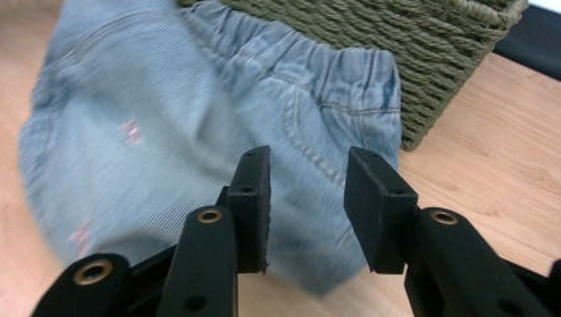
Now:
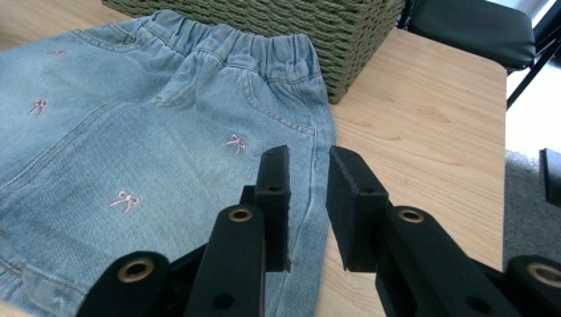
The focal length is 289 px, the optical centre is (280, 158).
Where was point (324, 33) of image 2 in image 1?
[419, 62]
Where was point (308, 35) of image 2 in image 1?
[395, 58]
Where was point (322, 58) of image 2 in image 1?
[406, 93]
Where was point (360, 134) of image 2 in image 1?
[442, 200]
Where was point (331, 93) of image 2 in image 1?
[408, 138]
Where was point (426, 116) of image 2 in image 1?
[533, 183]
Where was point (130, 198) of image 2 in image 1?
hidden
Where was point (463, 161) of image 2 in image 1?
out of view
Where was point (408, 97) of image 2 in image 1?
[506, 150]
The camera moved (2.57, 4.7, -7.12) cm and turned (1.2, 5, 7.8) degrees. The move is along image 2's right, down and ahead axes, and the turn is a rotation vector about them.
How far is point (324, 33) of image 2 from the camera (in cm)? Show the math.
Match in image 1: (419, 62)
Lens distortion: small
With the camera's turn undone = (419, 62) rotated by (-1.2, -5, -7.8) degrees = (375, 56)
Shift in x = 375 − 324 = 51 px
Pixels from centre = 375 − 280 = 95 px
Depth = (focal length × move right − pixels from centre × move ahead) ÷ shift = (289 × 2.57 − 95 × (-7.12)) ÷ 51 = (742.73 − (-676.4)) ÷ 51 = 1419.13 ÷ 51 = 27.8 cm
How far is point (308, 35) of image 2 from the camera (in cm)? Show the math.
Match in image 1: (395, 58)
Lens distortion: small
With the camera's turn undone = (395, 58) rotated by (-1.2, -5, -7.8) degrees = (353, 55)
Shift in x = 353 − 308 = 45 px
Pixels from centre = 353 − 280 = 73 px
Depth = (focal length × move right − pixels from centre × move ahead) ÷ shift = (289 × 2.57 − 73 × (-7.12)) ÷ 45 = (742.73 − (-519.76)) ÷ 45 = 1262.49 ÷ 45 = 28.1 cm
